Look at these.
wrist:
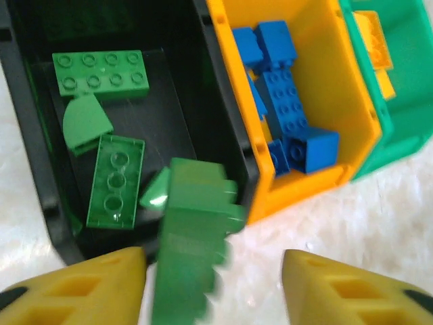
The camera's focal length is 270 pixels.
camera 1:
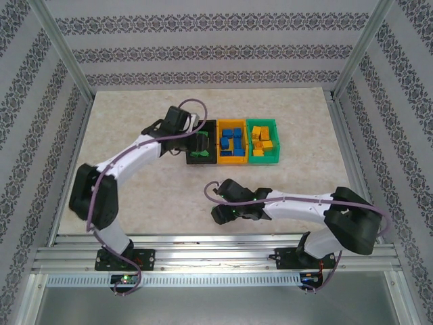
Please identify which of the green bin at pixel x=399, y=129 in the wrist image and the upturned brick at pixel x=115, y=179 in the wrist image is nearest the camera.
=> The upturned brick is nearer the lens.
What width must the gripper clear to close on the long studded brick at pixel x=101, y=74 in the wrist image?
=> It's about 3.5 cm across.
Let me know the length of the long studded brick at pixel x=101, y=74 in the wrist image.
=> Estimated 6.2 cm.
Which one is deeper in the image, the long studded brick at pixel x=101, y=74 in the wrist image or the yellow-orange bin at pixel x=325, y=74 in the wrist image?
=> The yellow-orange bin lies farther out.
